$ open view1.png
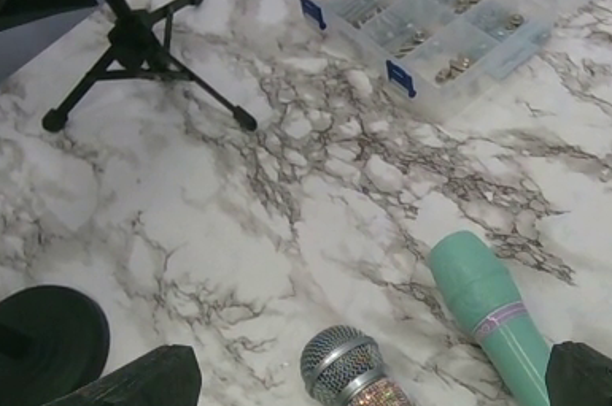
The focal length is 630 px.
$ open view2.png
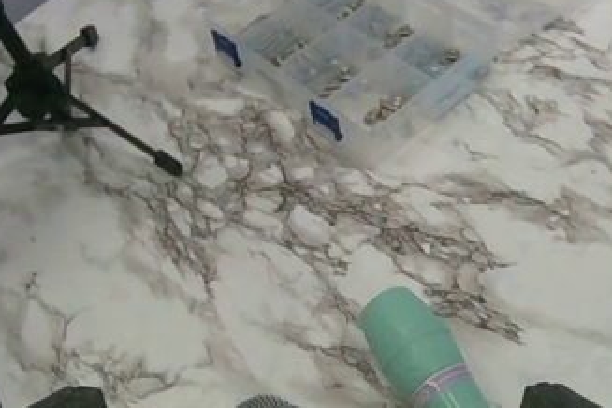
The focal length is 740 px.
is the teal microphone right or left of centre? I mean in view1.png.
Right.

